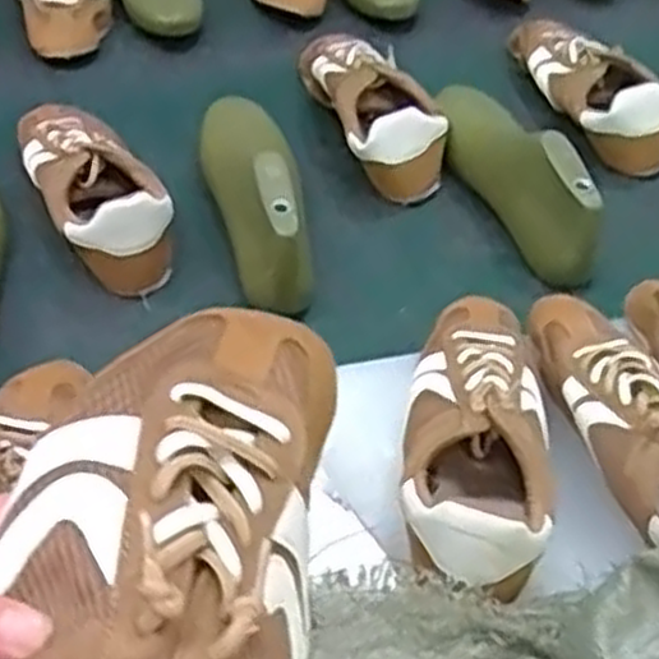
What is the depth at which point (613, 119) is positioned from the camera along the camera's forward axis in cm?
95.5

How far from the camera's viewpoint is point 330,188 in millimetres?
934

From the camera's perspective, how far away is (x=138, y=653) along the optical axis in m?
0.26

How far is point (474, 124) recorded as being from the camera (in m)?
0.93

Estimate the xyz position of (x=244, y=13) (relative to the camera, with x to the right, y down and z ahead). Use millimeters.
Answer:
(-102, -375, 1162)

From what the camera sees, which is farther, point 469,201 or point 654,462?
point 469,201

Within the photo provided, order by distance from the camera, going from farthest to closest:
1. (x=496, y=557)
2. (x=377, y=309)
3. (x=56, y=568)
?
(x=377, y=309)
(x=496, y=557)
(x=56, y=568)

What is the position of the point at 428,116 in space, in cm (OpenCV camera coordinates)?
(9.2, -19.8, 92.0)

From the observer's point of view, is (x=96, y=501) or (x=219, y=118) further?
(x=219, y=118)

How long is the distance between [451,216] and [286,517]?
63.3cm

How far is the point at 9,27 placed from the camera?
3.591 ft

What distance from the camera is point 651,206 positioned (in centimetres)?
96.5

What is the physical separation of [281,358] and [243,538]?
7.7 centimetres

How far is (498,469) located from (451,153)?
1.346ft

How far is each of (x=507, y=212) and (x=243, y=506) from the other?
0.61m

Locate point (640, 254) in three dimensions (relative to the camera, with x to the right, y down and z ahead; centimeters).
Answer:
(29.5, -7.0, 93.6)

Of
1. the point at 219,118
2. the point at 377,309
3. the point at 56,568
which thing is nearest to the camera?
the point at 56,568

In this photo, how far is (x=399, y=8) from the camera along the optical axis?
1.15 metres

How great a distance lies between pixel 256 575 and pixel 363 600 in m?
0.20

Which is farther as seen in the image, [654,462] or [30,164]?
[30,164]

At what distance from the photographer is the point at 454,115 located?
940 millimetres

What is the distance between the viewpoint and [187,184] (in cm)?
92.1

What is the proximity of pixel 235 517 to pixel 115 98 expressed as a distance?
80.8cm
